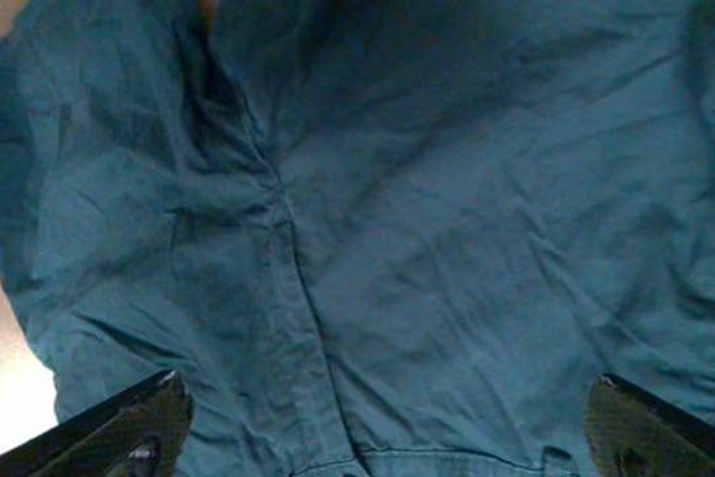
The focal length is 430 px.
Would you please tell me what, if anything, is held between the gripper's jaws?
Nothing appears to be held, as the jaws are wide apart.
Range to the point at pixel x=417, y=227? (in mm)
I'd say 244mm.
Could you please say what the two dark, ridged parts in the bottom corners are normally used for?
Grasping and picking up objects
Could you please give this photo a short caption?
Wrinkled dark teal fabric with seams
